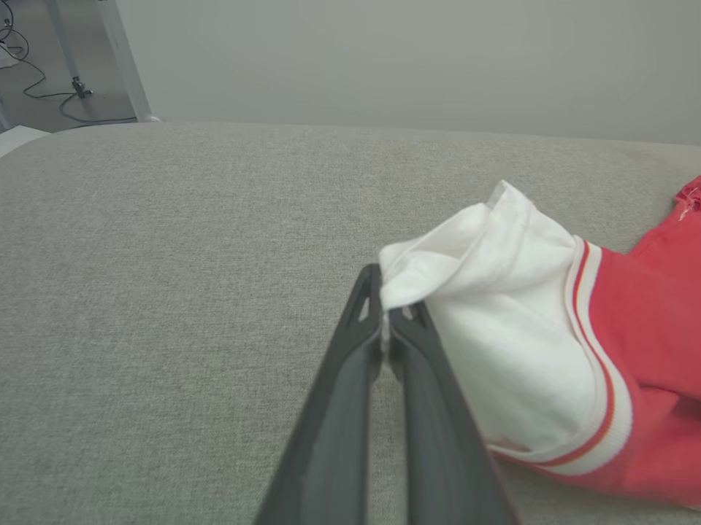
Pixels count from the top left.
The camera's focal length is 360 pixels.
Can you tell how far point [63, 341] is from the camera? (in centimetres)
19.5 cm
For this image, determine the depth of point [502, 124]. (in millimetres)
585 mm
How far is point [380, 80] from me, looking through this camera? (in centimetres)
52.9 cm
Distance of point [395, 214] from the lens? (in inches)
10.6 in
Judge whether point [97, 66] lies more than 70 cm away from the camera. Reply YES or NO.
YES
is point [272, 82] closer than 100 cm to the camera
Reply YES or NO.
YES
